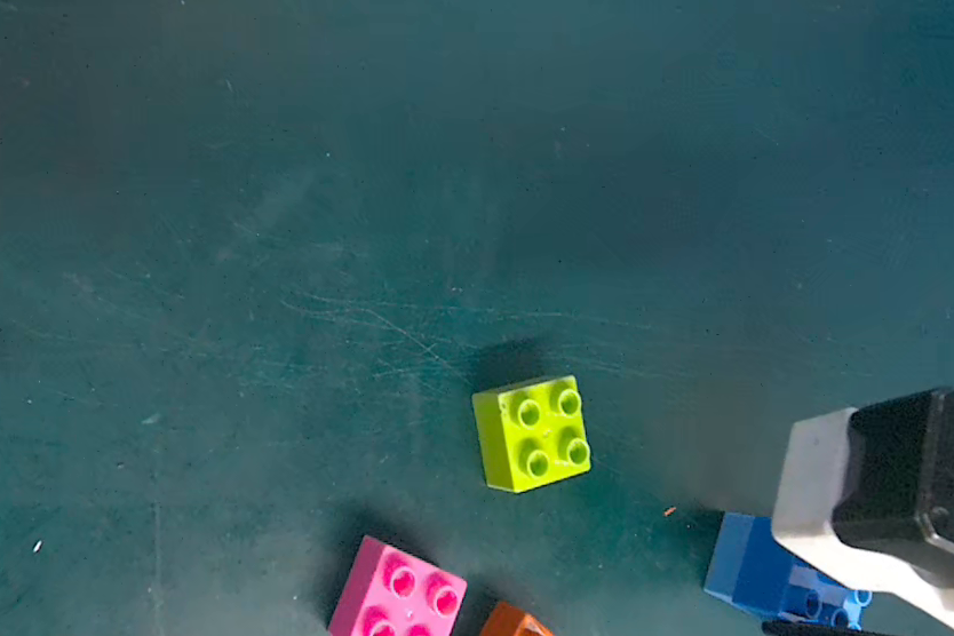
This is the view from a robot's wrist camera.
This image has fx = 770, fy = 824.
- Give me the range from the camera to the lime-green studded plastic brick. I need it in mm. Roughly is fine.
- approximately 257 millimetres
- Teleop here, how wide is the lime-green studded plastic brick so I can set the jaws in mm? Roughly is fine.
- approximately 35 millimetres
- Where along the depth axis is the lego at x=395, y=615, counting from the camera in mm? Roughly is fine.
- approximately 233 millimetres
